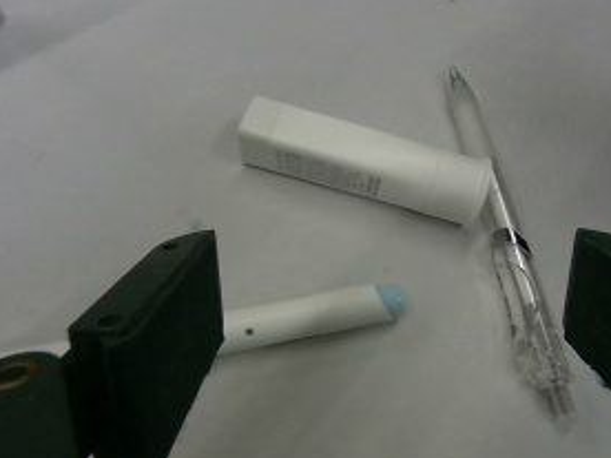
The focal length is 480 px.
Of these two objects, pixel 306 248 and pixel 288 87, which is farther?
pixel 288 87

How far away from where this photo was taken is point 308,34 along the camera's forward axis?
224mm

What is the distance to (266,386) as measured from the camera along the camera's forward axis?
0.15 metres

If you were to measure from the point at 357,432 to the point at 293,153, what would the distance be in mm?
93

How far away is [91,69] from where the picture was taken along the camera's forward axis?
0.671 ft

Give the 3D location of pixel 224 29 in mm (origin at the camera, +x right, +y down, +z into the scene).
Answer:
(-36, -90, 221)

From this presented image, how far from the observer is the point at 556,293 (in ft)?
0.55

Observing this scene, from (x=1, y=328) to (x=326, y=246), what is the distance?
0.10 m

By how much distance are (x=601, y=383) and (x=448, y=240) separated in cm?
7.1

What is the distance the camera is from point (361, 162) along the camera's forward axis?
16.5 centimetres

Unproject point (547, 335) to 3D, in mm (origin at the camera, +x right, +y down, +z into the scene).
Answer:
(85, 37, 160)

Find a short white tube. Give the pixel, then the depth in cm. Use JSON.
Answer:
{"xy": [364, 162], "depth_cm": 16.5}

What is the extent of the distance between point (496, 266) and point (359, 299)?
58 millimetres

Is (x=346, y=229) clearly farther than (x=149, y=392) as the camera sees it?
Yes

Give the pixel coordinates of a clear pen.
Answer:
(505,246)

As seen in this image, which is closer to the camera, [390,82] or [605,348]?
[605,348]

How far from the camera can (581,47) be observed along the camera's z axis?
9.22 inches

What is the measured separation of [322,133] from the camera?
0.17 m

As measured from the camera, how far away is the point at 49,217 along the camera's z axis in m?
0.17
